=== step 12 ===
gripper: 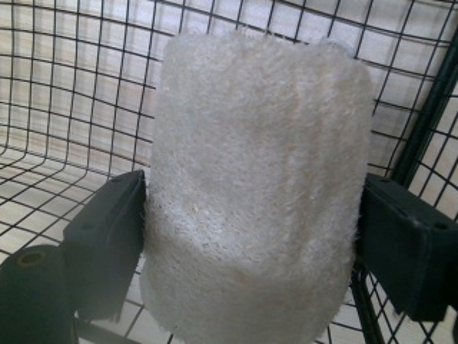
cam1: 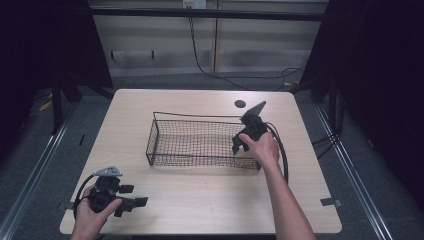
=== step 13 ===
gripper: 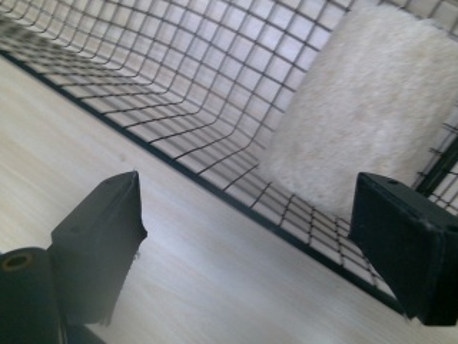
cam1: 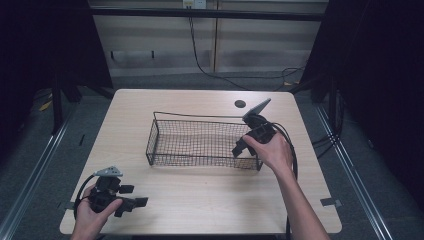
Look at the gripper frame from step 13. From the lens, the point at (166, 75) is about 20.9 cm away.
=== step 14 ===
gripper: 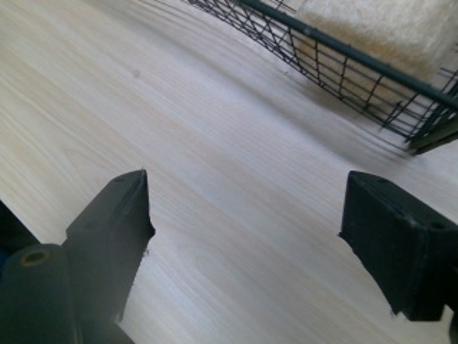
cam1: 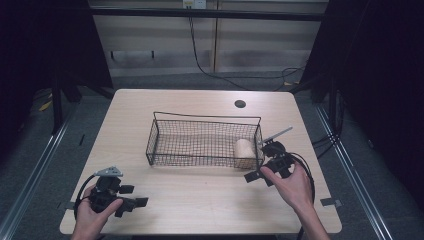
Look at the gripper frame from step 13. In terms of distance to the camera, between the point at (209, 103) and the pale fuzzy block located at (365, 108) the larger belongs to the point at (209, 103).
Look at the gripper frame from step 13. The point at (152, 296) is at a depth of 23.7 cm.
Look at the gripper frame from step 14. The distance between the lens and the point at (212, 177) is 19.8 cm.
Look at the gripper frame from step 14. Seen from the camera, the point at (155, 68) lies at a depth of 21.7 cm.
